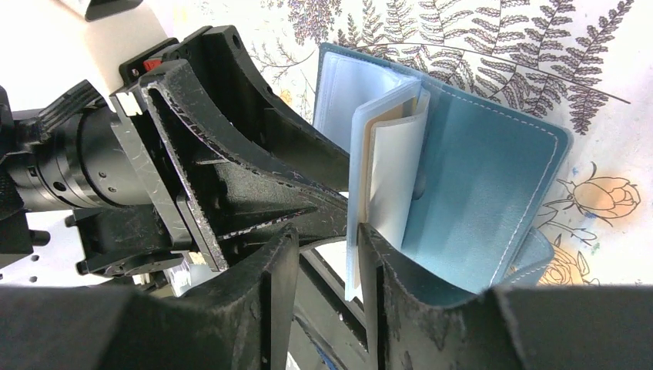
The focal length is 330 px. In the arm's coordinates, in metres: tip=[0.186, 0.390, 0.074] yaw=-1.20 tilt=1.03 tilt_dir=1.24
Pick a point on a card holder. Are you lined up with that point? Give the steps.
Card holder: at (493, 152)
Going straight down, the gripper lands at: (406, 204)
Error right in the picture ≈ 0.041 m
Error up in the picture ≈ 0.033 m
Picture right, in the arm's axes = (cos(yaw), sin(yaw)) = (cos(-1.20), sin(-1.20)) = (0.362, -0.932)
Picture up, in the arm's axes = (-sin(yaw), cos(yaw)) = (0.932, 0.362)
Move = error right × picture right + error up × picture up = 0.041 × (0.362, -0.932) + 0.033 × (0.932, 0.362) = (0.046, -0.026) m
Goal = tip + move = (0.186, 0.390) + (0.046, -0.026) = (0.232, 0.364) m
Distance to move = √(0.046² + (-0.026)²) = 0.053 m
Lined up (within 0.02 m)? 0.053 ≥ 0.02, so no
